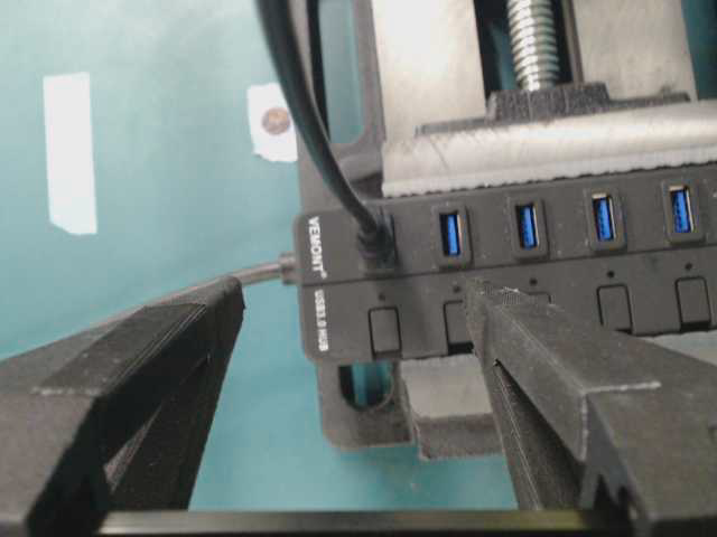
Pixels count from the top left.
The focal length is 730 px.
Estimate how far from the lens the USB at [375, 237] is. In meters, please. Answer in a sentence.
From the lens, the USB at [375, 237] is about 0.177 m away.
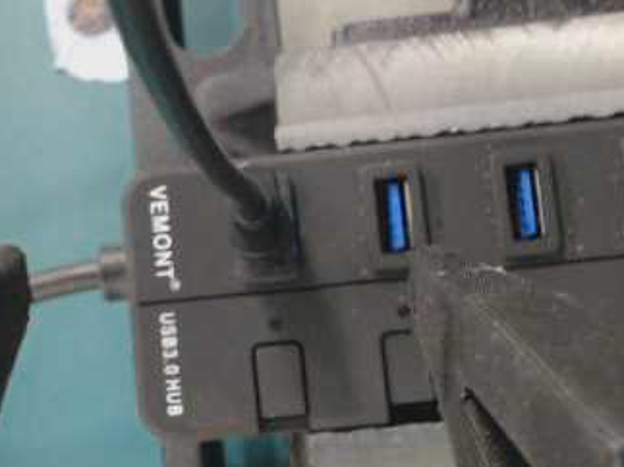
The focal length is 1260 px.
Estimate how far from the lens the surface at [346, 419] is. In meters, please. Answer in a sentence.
From the lens, the surface at [346, 419] is about 0.200 m away.
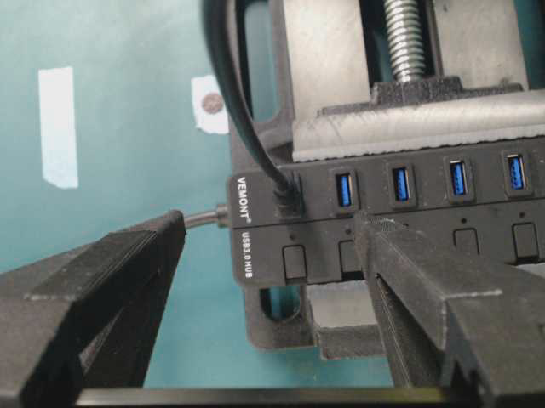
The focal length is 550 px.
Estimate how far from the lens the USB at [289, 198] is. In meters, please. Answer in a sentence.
From the lens, the USB at [289, 198] is about 0.186 m away.
